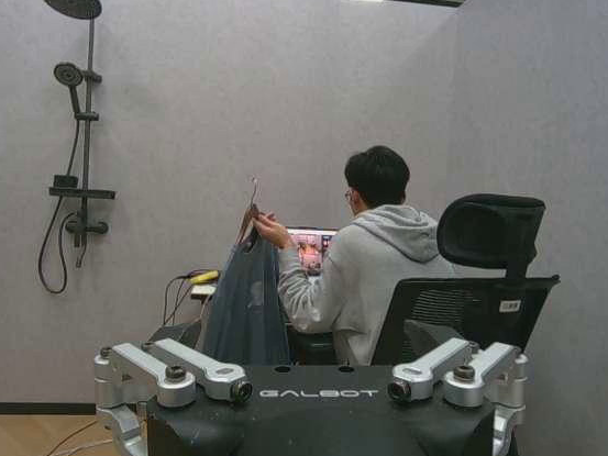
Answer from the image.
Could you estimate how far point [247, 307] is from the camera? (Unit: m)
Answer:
Point [247, 307] appears at a camera distance of 1.182 m.
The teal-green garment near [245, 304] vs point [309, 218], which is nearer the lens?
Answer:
Of the teal-green garment near [245, 304] and point [309, 218], the shallower in depth is the teal-green garment near [245, 304].
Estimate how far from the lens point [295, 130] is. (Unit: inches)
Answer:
Point [295, 130] has a depth from the camera of 78.9 in.
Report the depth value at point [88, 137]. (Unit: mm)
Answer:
From where the picture was taken, point [88, 137] is about 1792 mm away.
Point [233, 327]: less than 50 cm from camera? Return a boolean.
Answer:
false
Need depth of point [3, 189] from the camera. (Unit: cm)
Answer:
Measured from the camera, point [3, 189] is 177.5 cm away.
